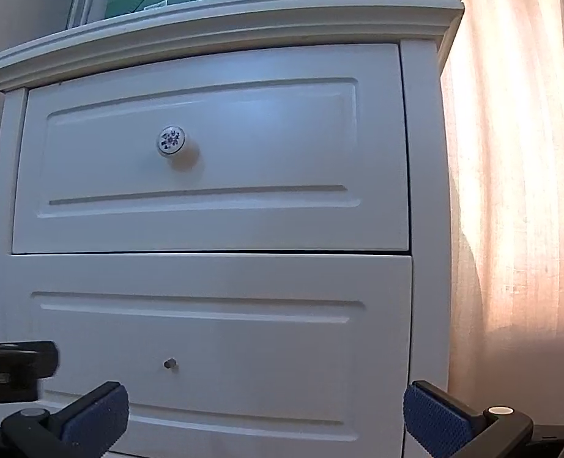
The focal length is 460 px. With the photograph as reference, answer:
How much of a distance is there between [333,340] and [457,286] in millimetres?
449

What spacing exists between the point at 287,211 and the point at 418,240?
0.111 metres

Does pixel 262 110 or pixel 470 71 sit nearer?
pixel 262 110

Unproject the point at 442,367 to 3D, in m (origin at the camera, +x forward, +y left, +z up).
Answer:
(0.342, -0.132, -0.110)

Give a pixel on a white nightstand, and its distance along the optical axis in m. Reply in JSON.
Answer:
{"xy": [427, 206], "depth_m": 0.362}

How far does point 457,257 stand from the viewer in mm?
727

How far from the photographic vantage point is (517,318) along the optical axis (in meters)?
0.780

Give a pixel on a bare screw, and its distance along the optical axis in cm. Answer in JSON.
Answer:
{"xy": [170, 362], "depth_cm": 37.2}

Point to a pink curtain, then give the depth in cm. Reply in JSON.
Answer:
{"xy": [559, 139], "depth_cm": 80.4}

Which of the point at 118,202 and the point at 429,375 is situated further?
the point at 118,202

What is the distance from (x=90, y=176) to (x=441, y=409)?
1.306ft

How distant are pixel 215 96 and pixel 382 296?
232 millimetres

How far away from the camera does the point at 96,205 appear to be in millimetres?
414

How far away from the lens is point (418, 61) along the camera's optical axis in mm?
378

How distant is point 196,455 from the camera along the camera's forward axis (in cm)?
35.9

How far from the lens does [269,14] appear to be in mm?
377

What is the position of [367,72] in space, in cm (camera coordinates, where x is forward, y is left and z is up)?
(38.5, -7.7, 14.1)

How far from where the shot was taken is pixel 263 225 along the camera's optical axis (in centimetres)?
38.1

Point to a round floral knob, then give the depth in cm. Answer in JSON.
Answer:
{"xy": [174, 139], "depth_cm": 38.2}

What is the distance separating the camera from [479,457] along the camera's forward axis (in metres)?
0.069

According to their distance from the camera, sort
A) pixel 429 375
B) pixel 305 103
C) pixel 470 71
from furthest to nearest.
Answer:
1. pixel 470 71
2. pixel 305 103
3. pixel 429 375
